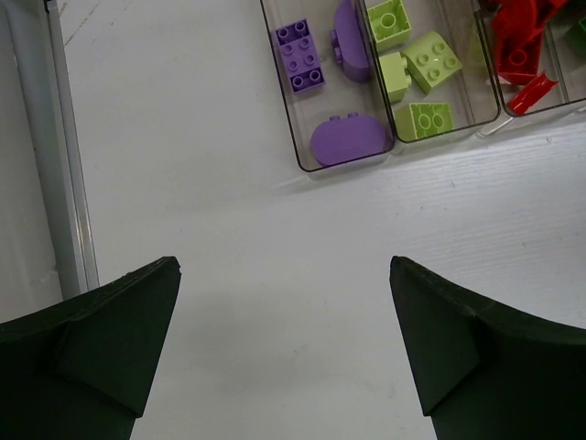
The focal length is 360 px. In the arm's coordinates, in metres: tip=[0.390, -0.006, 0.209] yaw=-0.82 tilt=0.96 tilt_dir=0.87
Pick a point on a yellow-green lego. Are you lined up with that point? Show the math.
Yellow-green lego: at (432, 63)
Spot straight below the gripper: (323, 255)
Offset right in the picture ≈ 0.099 m
Offset up in the picture ≈ 0.163 m
Picture right, in the arm's axes = (cos(yaw), sin(yaw)) = (cos(-0.82), sin(-0.82)) = (0.682, -0.731)
Picture up, in the arm's axes = (-sin(yaw), cos(yaw)) = (0.731, 0.682)
Move = offset right · picture right + offset up · picture up = 0.099 · (0.682, -0.731) + 0.163 · (0.731, 0.682) = (0.187, 0.039) m
Goal = tip + move = (0.390, -0.006) + (0.187, 0.039) = (0.577, 0.033) m
Distance to move = √(0.187² + 0.039²) = 0.191 m
Lined up (within 0.02 m)? 0.191 ≥ 0.02, so no
